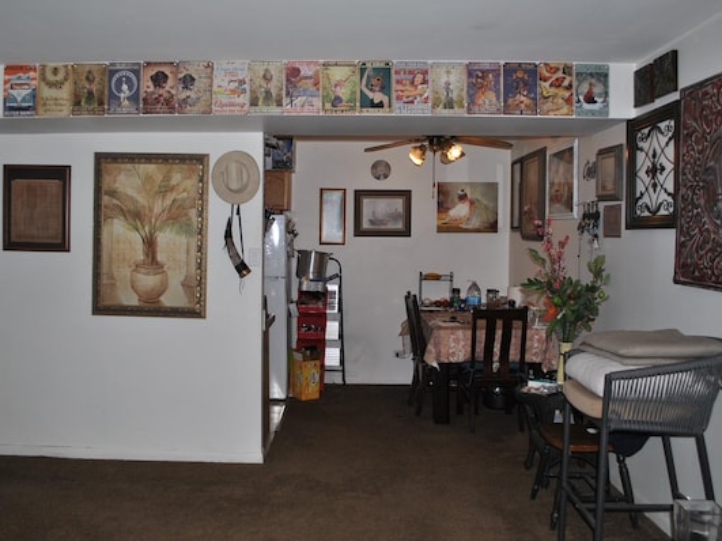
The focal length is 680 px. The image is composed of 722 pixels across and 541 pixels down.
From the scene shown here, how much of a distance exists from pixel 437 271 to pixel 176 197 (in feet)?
10.6

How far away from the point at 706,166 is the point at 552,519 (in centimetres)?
178

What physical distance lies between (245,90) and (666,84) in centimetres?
211

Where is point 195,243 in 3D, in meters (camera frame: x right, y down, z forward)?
(-1.04, -0.17, 4.20)

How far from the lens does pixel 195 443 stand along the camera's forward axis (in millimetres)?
4260

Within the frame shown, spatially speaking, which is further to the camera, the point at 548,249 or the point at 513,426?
the point at 513,426

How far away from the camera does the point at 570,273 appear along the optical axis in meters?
4.57

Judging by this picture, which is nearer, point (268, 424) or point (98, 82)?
point (98, 82)

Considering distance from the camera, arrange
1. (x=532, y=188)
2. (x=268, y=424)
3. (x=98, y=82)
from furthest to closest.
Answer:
1. (x=532, y=188)
2. (x=268, y=424)
3. (x=98, y=82)

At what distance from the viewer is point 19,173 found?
4211 mm

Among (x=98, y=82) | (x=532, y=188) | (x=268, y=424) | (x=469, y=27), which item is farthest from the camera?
(x=532, y=188)

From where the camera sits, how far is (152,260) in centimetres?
421

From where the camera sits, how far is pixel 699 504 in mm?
2312

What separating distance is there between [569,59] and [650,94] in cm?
45

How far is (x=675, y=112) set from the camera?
3.22 metres

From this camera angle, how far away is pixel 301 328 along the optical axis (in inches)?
246

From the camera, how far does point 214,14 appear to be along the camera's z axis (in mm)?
2845

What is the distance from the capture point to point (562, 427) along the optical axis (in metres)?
3.31

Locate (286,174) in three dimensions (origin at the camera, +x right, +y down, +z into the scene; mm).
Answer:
(-688, -880, 6189)

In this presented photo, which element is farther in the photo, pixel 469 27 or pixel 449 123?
pixel 449 123

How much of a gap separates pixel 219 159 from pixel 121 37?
109 cm

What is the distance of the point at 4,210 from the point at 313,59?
2.24 metres

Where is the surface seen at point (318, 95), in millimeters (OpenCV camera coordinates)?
(-226, -934, 3610)
